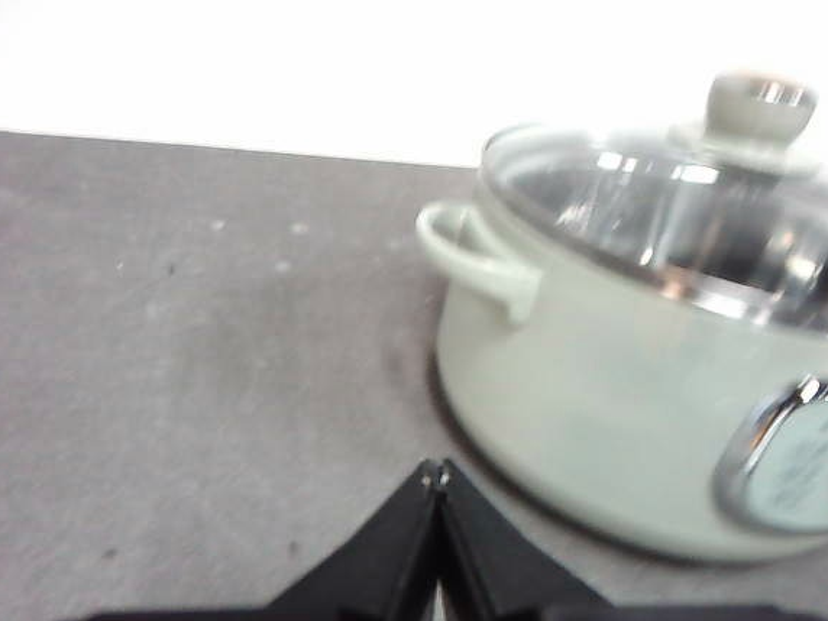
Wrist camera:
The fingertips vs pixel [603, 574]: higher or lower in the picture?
The fingertips are higher in the picture.
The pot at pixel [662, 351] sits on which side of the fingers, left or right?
Measured against the claw, the pot at pixel [662, 351] lies right.
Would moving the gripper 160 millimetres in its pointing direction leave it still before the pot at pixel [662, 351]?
No.
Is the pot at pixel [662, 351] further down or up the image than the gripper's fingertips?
The pot at pixel [662, 351] is further up in the image.
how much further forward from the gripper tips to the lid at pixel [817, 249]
Only counting the approach direction, the lid at pixel [817, 249] is forward of the fingertip plane by 26.4 centimetres.
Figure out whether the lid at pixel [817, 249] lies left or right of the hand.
Horizontally, the lid at pixel [817, 249] is offset from the gripper to the right.
